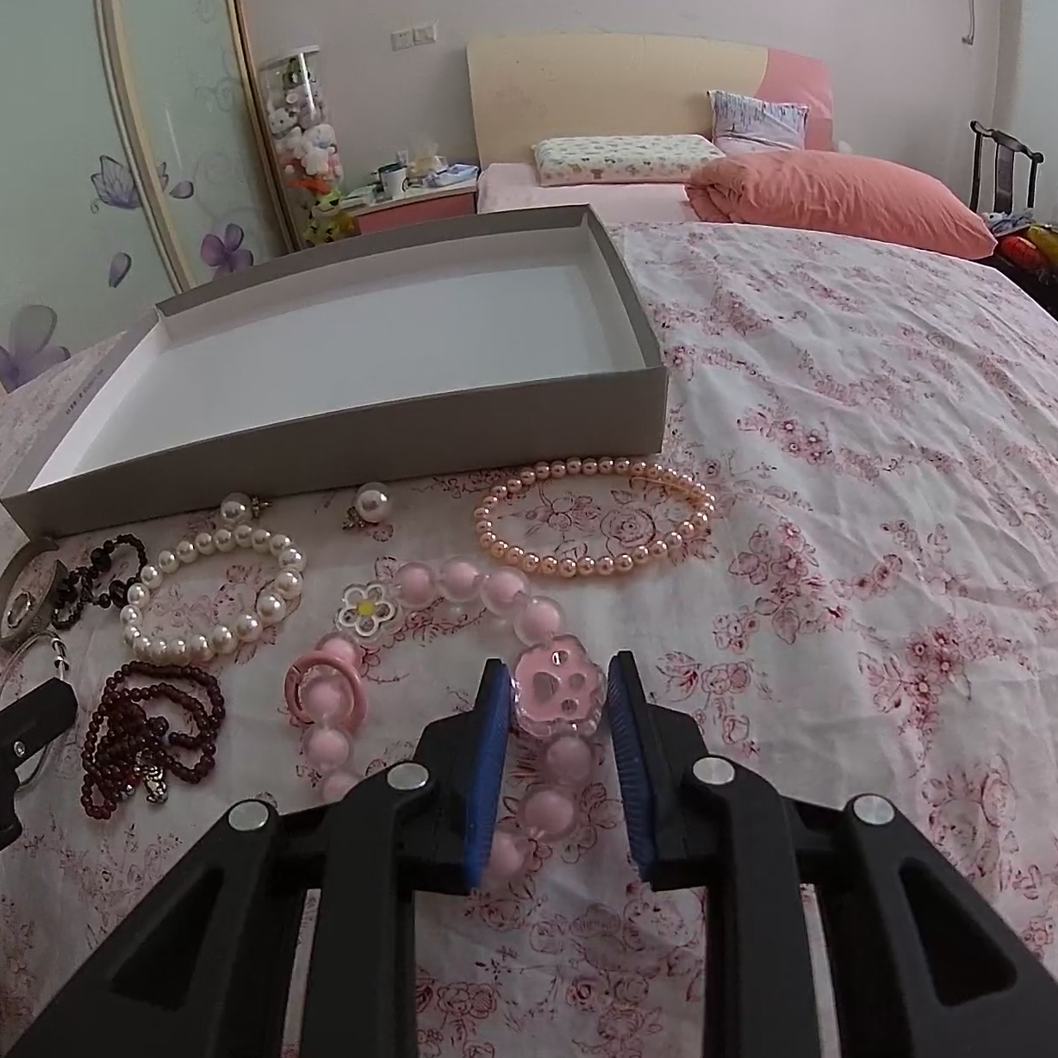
Input: Take the shallow grey box near (x=486, y=340) as the reference point: in the frame, is the jewelry near (x=611, y=566) up or down from it?
Output: Down
Input: in terms of distance from the camera, is the jewelry near (x=611, y=566) farther or closer than the shallow grey box near (x=486, y=340)?
Output: Closer
